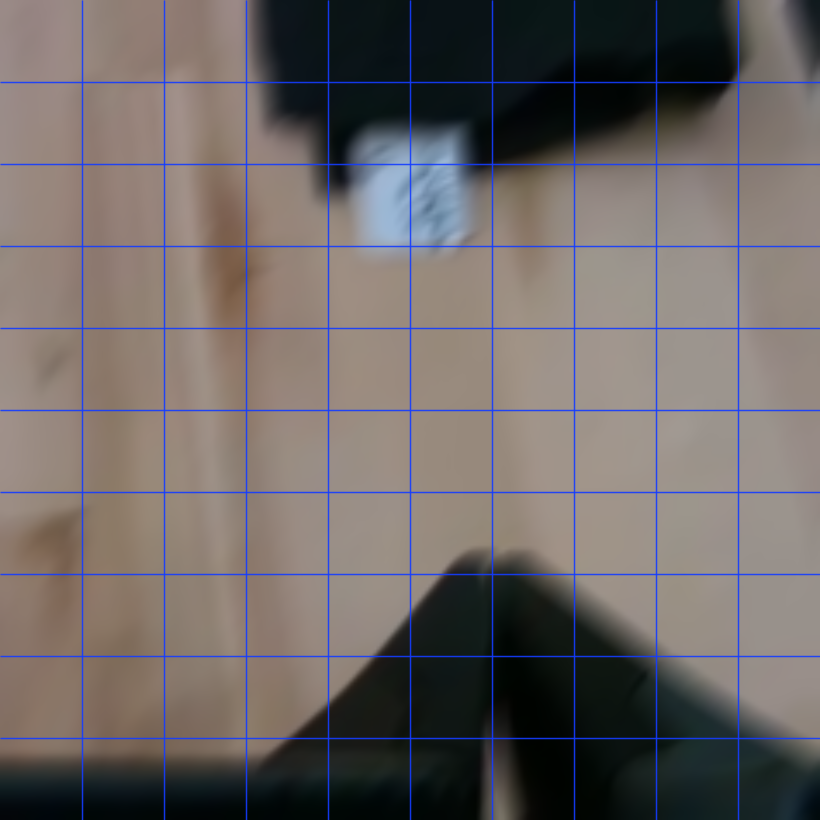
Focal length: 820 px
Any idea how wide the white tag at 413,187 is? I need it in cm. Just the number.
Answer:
3.7
